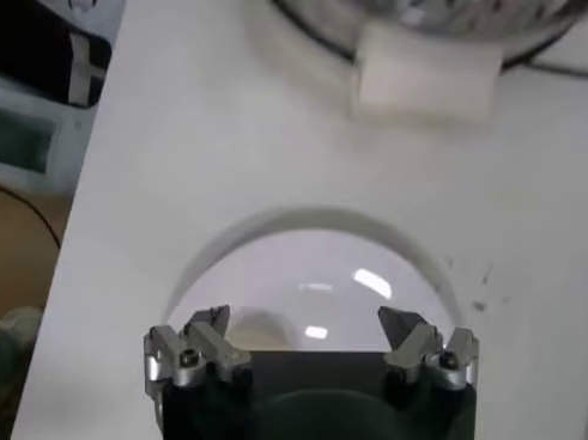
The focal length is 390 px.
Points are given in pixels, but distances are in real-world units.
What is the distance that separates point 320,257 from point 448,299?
0.154m

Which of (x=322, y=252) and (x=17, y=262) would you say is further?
(x=17, y=262)

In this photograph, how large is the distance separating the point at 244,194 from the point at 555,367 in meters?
0.394

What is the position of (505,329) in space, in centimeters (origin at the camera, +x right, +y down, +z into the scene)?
(23.4, 12.1, 43.5)

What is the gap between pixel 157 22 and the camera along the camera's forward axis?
412mm

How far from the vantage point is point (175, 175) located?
40.8cm

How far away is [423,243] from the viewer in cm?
42.9

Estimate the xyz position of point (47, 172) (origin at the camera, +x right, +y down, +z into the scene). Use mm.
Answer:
(-575, -110, 896)

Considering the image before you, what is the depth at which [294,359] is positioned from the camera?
16.0 cm

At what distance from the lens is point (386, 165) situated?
42.7 centimetres

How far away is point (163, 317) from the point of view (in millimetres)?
403

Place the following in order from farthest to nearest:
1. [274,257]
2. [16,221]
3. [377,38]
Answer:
[16,221] > [274,257] > [377,38]

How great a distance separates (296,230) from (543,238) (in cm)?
28.1

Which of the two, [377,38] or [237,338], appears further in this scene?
[237,338]

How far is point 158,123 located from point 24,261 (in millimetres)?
954

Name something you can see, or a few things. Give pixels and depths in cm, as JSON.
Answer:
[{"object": "plate", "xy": [307, 269], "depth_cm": 40.1}]

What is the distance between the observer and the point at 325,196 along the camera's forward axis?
42.1 centimetres

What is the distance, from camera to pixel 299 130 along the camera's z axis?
16.55 inches
